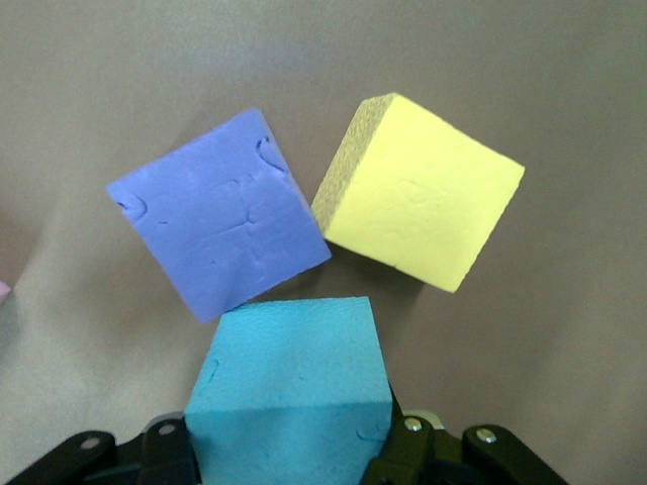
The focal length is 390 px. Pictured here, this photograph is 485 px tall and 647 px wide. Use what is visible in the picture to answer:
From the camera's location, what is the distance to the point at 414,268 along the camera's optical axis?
15.8 centimetres

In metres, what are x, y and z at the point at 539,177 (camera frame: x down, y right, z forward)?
(-0.037, 0.118, 0.214)

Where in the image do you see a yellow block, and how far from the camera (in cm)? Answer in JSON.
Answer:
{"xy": [419, 193], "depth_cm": 14.9}

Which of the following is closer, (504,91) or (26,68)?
(26,68)

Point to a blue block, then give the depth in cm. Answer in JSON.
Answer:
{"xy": [288, 390], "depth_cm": 11.3}

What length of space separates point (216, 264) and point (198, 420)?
0.056 metres

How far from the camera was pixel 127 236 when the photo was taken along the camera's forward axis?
0.643ft

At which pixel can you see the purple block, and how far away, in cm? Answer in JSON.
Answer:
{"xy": [217, 237], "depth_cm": 14.3}

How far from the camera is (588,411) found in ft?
0.888

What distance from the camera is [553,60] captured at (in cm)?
19.6

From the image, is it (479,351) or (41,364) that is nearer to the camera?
(41,364)

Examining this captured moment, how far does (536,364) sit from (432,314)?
8.5 cm

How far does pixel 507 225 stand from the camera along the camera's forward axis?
22.0cm

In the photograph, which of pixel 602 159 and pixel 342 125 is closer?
pixel 342 125

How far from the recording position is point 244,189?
13.9 cm

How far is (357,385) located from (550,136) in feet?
0.578

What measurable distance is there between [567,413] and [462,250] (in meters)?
0.196

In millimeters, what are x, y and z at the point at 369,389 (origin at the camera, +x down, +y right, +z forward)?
(42, 13, 112)

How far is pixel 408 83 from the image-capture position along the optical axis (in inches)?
7.52

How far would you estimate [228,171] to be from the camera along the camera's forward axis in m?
0.136
